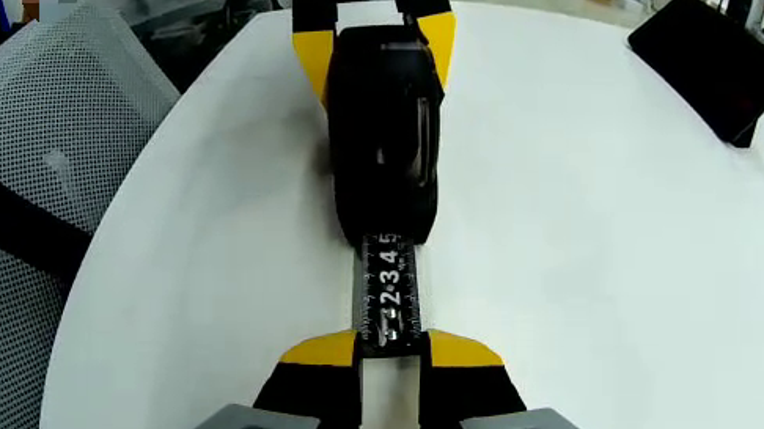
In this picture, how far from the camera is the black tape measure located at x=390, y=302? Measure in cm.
12.5 cm
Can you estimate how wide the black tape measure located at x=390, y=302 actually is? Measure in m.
0.022 m
